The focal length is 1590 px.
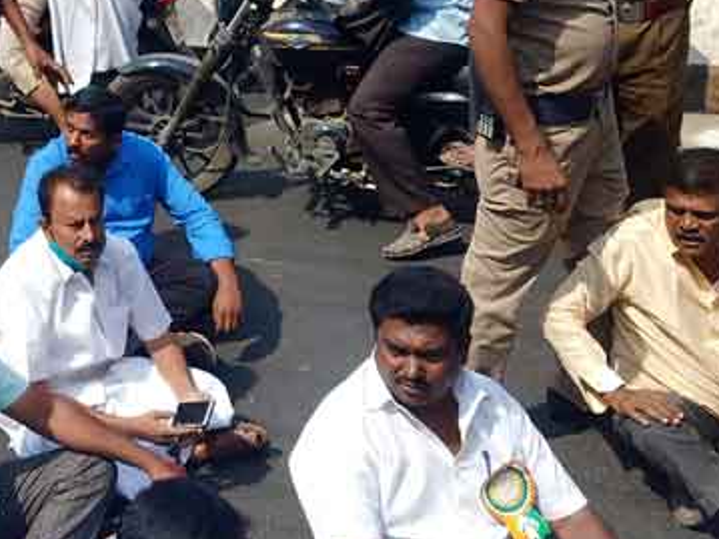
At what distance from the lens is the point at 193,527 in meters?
2.64

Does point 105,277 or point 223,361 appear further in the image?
point 223,361

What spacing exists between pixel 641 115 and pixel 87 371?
2040 millimetres

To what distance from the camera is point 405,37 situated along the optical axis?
239 inches

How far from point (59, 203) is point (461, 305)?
4.87 feet

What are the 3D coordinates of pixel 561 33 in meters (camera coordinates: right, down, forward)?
(0.54, -0.63, 4.22)

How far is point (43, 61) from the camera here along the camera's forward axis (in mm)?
5622

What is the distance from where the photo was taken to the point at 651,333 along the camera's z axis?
4.24m

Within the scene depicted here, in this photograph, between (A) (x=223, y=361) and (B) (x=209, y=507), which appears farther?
(A) (x=223, y=361)

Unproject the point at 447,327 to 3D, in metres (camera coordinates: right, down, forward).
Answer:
(0.18, 0.12, 3.25)

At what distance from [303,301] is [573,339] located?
181 cm

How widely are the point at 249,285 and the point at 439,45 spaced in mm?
1157

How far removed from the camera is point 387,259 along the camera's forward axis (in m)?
6.18

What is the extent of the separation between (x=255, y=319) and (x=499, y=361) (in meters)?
1.48

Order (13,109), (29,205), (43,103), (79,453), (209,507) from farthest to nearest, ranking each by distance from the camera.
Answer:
(13,109) → (43,103) → (29,205) → (79,453) → (209,507)

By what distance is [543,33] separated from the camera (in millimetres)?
4220

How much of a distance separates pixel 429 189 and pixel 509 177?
2.00 m

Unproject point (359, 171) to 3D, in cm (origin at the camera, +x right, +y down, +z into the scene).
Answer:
(0, -40, 652)

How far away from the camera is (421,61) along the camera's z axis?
6025mm

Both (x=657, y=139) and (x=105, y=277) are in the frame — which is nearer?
(x=105, y=277)

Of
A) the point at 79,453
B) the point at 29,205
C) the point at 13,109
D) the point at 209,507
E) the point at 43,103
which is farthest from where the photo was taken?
the point at 13,109

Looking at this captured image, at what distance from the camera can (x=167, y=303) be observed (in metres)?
5.33

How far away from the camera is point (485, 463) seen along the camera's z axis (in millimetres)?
3304
